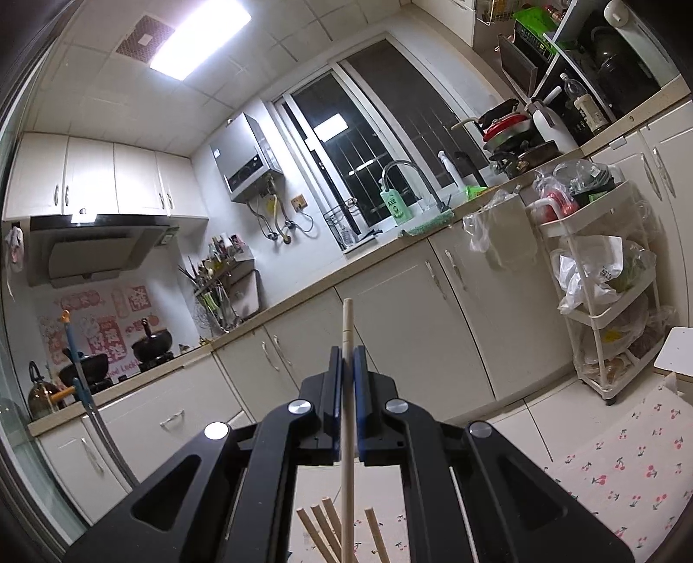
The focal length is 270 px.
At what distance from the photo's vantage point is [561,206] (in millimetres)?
515

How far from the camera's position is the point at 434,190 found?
131.0 cm

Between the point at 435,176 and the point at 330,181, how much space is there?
68.0 cm

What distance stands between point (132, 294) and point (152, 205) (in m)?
0.617

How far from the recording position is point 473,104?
47.11 inches

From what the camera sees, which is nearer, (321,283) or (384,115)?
(321,283)

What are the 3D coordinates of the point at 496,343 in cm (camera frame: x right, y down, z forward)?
(51.4, 18.2, 81.8)

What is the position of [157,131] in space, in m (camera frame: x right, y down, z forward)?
(-1.359, -1.134, 1.277)

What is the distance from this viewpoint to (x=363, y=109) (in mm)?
1557

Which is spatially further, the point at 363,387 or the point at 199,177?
the point at 199,177

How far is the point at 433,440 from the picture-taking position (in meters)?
0.063

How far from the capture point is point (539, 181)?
1.900 feet

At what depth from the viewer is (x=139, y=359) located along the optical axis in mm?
1063

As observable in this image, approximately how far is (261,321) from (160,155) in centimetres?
161.2

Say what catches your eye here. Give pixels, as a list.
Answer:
- single chopstick (347, 412)

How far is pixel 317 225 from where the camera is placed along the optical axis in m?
1.635

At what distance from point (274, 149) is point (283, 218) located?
51.5cm

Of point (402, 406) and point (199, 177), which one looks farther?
point (199, 177)
